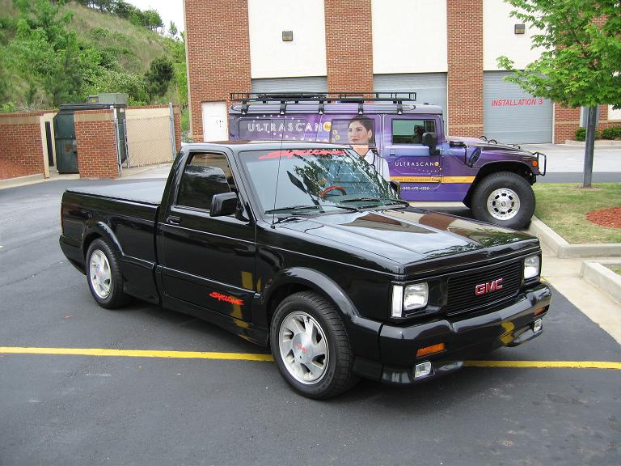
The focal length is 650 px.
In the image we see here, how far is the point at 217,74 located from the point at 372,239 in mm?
27942

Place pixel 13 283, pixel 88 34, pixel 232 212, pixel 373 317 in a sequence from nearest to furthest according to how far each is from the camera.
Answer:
1. pixel 373 317
2. pixel 232 212
3. pixel 13 283
4. pixel 88 34

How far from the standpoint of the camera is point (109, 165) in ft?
69.2

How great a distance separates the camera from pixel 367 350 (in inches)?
163

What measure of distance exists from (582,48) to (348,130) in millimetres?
4238

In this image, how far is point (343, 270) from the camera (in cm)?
430

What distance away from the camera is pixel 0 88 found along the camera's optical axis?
23359 mm

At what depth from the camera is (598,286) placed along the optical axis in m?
7.31

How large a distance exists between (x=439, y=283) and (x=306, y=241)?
38.0 inches

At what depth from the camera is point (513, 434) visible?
4004mm

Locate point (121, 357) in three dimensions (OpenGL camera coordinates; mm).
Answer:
(-1596, -1049, -5484)

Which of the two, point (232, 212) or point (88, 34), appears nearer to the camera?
point (232, 212)

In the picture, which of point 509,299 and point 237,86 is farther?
point 237,86

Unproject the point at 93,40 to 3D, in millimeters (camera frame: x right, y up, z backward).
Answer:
(-20776, 18377, -62094)

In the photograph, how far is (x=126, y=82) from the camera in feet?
151

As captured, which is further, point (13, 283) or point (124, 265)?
point (13, 283)

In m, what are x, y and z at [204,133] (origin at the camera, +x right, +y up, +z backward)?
(-5.14, 4.79, -31.36)

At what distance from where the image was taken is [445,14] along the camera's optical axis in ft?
98.7

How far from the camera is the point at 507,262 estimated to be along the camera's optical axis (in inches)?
183

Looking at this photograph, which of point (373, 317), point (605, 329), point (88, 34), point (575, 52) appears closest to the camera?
point (373, 317)

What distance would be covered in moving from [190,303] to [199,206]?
0.85 metres

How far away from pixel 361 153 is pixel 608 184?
707 cm

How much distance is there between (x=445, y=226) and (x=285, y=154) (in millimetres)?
1512
